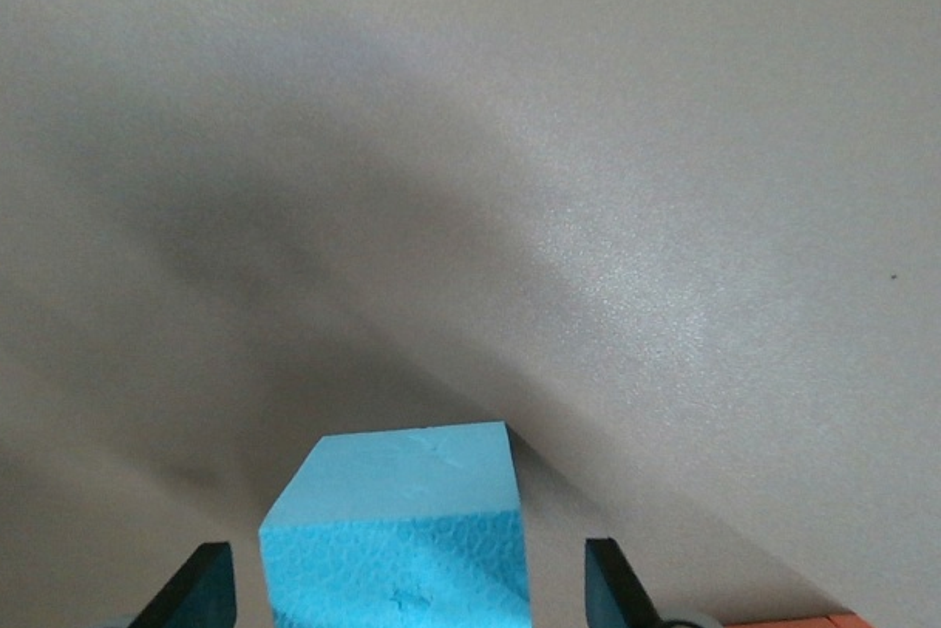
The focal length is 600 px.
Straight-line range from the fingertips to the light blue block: thirty-six millimetres.
